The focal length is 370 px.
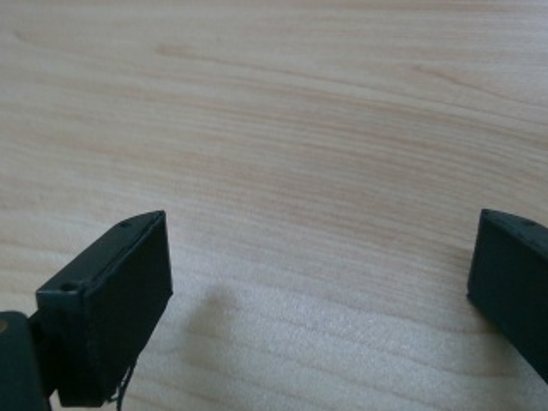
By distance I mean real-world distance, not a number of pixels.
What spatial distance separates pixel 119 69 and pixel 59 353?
145 millimetres

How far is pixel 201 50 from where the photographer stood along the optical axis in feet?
0.563

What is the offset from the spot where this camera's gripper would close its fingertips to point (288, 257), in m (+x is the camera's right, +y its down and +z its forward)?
(-0.009, 0.009, 0.001)

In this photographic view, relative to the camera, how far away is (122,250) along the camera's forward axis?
7.4cm

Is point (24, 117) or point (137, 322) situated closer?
point (137, 322)

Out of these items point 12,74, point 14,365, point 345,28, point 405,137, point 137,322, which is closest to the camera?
point 14,365

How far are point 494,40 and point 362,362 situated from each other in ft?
0.447

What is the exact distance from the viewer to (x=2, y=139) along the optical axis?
16.1 cm

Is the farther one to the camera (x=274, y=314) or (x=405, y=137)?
(x=405, y=137)

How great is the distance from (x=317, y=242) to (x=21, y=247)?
10.2cm

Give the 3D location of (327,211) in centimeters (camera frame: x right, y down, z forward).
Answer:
(1.7, 0.2, 11.9)

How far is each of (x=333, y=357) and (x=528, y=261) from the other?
52 millimetres

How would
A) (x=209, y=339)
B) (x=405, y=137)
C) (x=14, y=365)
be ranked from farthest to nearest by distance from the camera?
(x=405, y=137)
(x=209, y=339)
(x=14, y=365)

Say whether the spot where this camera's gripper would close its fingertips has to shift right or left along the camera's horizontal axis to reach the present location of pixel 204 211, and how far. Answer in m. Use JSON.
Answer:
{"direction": "left", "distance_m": 0.036}

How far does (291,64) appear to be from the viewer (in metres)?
0.157

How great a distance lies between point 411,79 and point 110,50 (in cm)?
14.1

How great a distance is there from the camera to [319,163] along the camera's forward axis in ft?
0.421

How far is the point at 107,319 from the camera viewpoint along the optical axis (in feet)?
0.218

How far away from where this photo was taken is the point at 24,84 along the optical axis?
0.179 m

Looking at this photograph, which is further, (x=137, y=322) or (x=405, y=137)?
(x=405, y=137)

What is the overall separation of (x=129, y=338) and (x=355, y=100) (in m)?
0.111

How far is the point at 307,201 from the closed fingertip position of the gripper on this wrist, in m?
0.013

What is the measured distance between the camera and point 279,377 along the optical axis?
9.6 cm

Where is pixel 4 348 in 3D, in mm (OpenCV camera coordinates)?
(-39, 21, 56)

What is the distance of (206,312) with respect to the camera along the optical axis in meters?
0.108

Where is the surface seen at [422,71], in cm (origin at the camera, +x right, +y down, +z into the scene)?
(5.8, -5.3, 14.3)

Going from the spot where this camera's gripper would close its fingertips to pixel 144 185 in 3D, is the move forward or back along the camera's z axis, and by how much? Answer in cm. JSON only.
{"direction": "forward", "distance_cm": 2.4}
